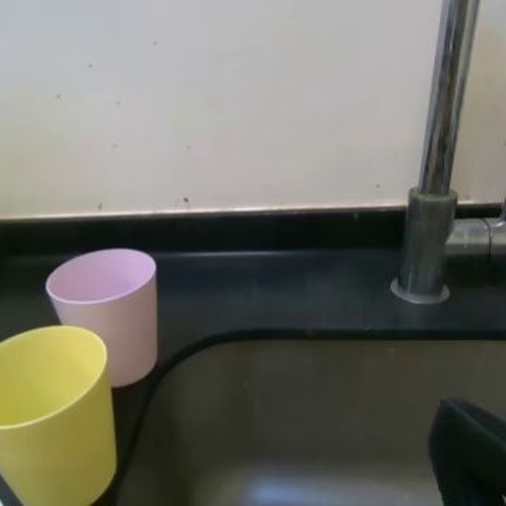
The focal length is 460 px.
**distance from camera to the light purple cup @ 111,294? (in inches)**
13.9 inches

